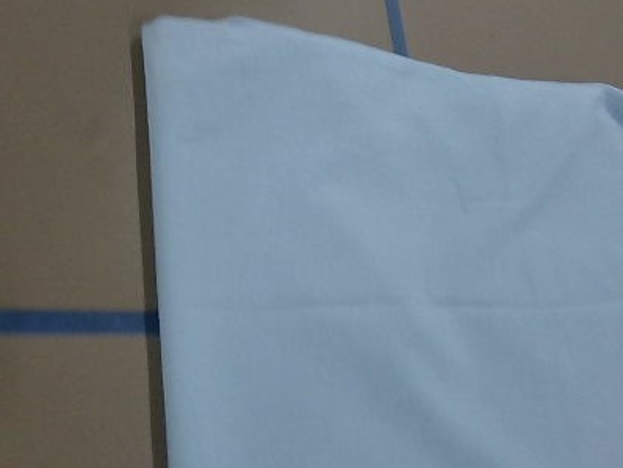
Question: What's the depth of the spot at pixel (399, 240) in this frame in millimetres?
Answer: 367 mm.

Question: Quick one: depth of the spot at pixel (202, 207) in millimetres?
Answer: 319 mm.

Question: What depth does the camera see the spot at pixel (99, 174) at in millimetres?
Answer: 303 mm.

Question: What's the distance to the spot at pixel (285, 277) from the camera position in millimetres?
Answer: 328 mm.

Question: Range to the spot at pixel (58, 379) in millimetres?
Answer: 270 mm.

Question: Pick the farther one: the spot at pixel (448, 16) or the spot at pixel (243, 352).
Answer: The spot at pixel (448, 16).

Question: I'd like to know the distance between the spot at pixel (448, 16) and the spot at pixel (285, 277). Measure in millimetres.
Answer: 214 mm.

